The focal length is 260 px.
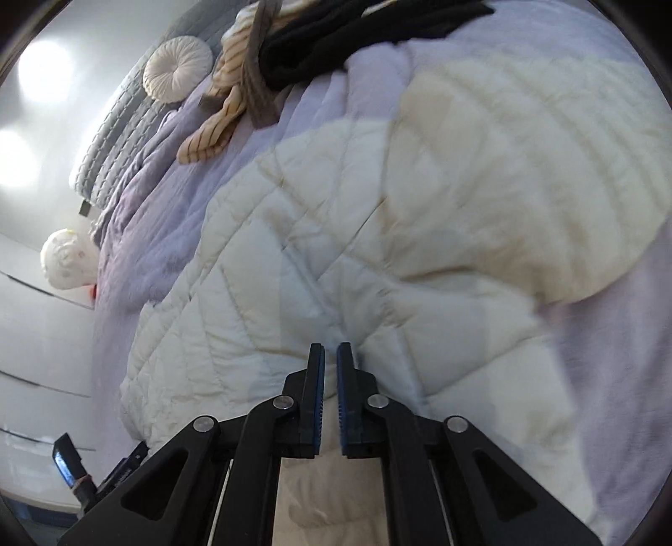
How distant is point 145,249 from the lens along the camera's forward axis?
0.46m

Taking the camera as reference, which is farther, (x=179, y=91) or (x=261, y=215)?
(x=179, y=91)

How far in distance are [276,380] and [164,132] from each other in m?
1.13

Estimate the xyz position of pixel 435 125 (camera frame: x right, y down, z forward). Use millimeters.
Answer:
(57, -87, 113)

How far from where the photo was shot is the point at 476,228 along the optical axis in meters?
0.10

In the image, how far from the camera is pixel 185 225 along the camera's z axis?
14.23 inches

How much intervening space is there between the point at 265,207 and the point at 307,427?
0.522ft

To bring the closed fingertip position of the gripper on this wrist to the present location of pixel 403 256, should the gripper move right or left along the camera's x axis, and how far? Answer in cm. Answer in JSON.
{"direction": "right", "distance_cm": 3.2}

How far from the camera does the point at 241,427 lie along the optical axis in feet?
0.23

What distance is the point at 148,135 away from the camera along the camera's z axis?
0.96 meters

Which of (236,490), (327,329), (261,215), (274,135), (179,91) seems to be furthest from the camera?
(179,91)

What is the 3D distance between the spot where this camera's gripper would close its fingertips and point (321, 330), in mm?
16

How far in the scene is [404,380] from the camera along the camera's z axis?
0.325 ft

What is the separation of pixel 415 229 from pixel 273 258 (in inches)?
3.57

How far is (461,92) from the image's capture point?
106 millimetres

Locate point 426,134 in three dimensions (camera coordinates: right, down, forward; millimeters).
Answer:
(52, -82, 116)

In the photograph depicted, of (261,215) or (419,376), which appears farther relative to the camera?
(261,215)

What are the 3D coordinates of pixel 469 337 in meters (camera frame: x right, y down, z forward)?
(0.054, 0.020, 0.090)

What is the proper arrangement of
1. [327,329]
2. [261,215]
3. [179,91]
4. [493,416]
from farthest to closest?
[179,91]
[261,215]
[327,329]
[493,416]

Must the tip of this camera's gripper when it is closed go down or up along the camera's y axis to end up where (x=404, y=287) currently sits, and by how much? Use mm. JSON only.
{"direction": "up", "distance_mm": 36}

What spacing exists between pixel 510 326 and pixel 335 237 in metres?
0.10

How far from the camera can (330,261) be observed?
13.9 cm

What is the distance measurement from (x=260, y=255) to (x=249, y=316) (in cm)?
4.2

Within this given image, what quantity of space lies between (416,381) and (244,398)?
10.4 cm

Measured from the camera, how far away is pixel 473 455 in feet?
0.17

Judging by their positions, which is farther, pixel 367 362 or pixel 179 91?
pixel 179 91

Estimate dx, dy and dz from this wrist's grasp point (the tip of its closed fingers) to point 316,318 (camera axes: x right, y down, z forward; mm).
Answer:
(-9, -20, 4)
